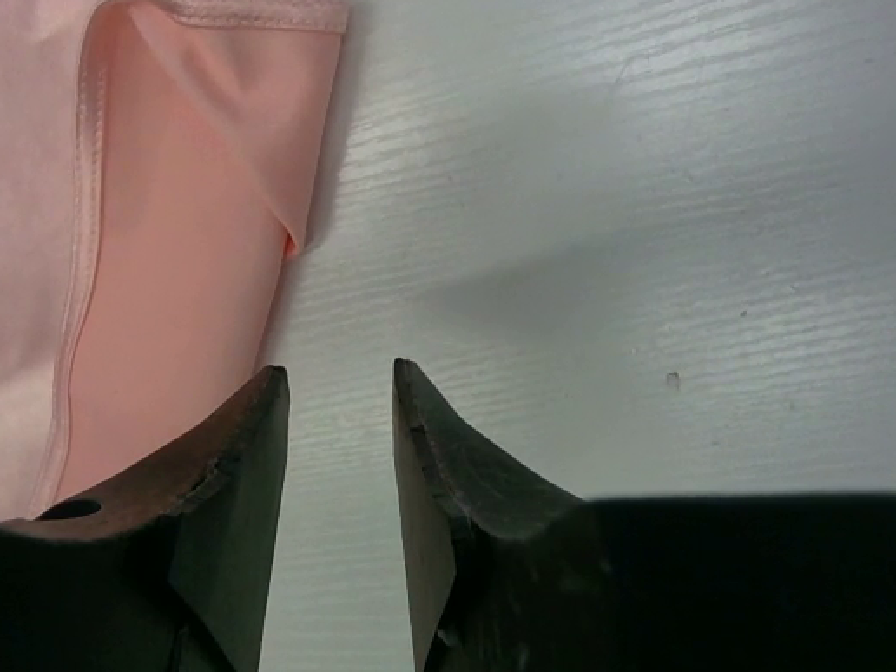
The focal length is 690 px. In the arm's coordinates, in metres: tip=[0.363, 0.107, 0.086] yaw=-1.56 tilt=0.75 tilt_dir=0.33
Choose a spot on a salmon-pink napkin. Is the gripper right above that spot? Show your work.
Salmon-pink napkin: at (75, 112)
Spot straight below the gripper: (402, 322)
Offset right in the image ≈ -0.104 m
Offset up in the image ≈ 0.064 m
Image right, in the arm's axes = (cos(yaw), sin(yaw)) = (cos(-1.56), sin(-1.56)) = (0.011, -1.000)
Image up, in the arm's axes = (-sin(yaw), cos(yaw)) = (1.000, 0.011)
Move = offset right * image right + offset up * image up = -0.104 * (0.011, -1.000) + 0.064 * (1.000, 0.011) = (0.063, 0.105) m
New position = tip + move = (0.363, 0.107) + (0.063, 0.105) = (0.426, 0.212) m
Distance to move = sqrt(0.063^2 + 0.105^2) = 0.122 m
Lined up (within 0.02 m)? 0.122 >= 0.02, so no
